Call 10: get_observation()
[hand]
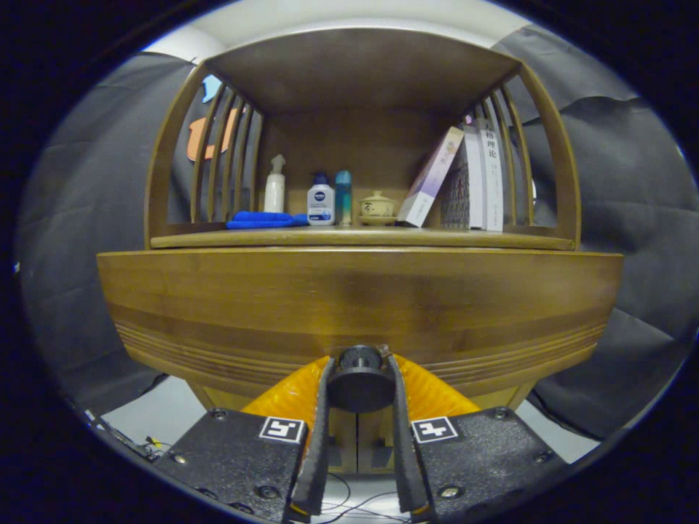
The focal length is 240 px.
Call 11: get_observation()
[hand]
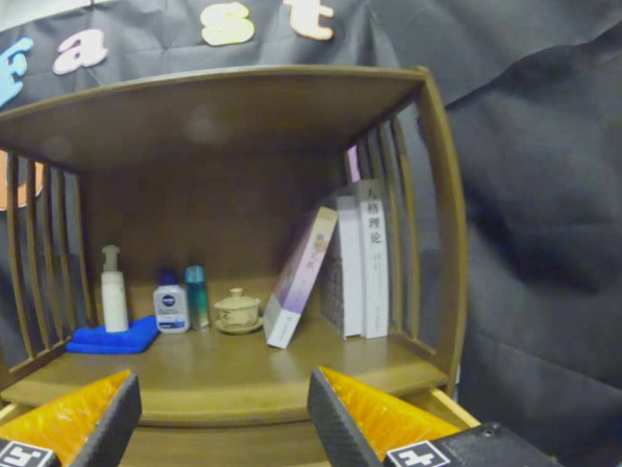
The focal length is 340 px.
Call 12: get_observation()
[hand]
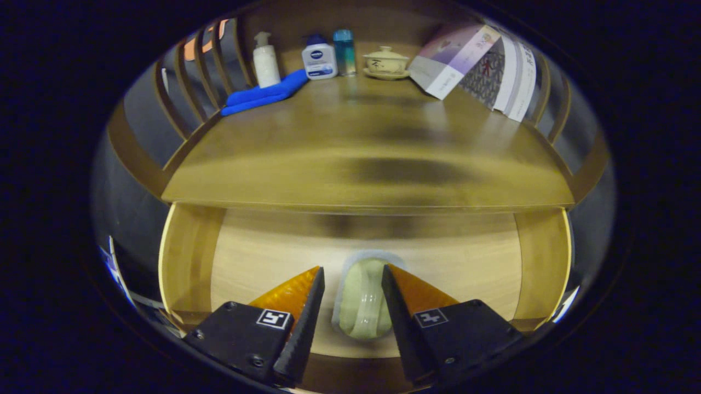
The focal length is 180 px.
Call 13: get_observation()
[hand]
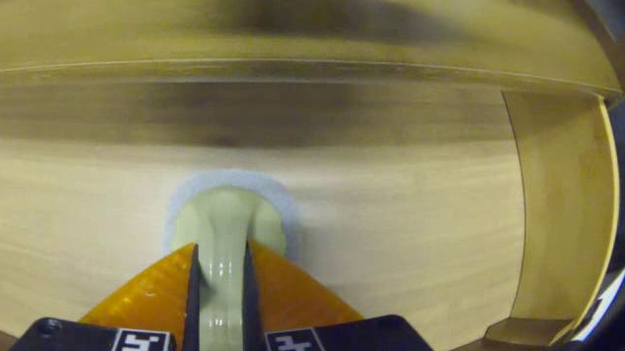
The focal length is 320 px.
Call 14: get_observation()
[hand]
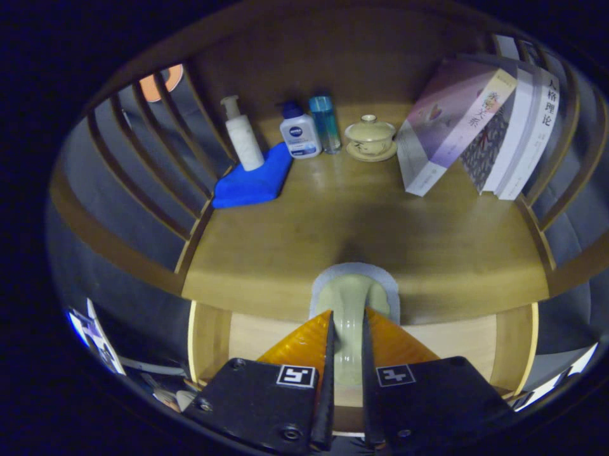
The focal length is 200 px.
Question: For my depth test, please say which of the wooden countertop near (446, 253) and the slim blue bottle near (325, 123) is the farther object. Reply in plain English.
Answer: The farther one is the slim blue bottle.

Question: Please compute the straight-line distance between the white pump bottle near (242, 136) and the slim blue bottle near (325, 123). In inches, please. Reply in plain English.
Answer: My estimate is 6.1 in.

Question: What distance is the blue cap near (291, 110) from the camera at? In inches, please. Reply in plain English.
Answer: About 11.7 in from the camera.

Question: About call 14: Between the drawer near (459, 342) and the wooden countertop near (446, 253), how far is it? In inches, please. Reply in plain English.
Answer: About 7.1 in, straight-line.

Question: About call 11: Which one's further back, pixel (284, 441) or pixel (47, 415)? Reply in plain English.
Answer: Probably pixel (284, 441).

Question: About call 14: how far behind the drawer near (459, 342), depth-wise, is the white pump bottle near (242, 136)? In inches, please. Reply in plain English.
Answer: Just about 5.6 in.

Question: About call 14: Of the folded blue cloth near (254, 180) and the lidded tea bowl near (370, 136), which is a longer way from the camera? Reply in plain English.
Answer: That would be the folded blue cloth.

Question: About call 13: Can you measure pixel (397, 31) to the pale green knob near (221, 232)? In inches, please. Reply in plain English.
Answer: Around 4.8 in, point to point.

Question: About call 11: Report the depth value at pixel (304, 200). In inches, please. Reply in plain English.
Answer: That's 25.1 in.

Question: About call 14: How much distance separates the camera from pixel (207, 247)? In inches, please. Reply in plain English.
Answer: I'd say 12.2 in.

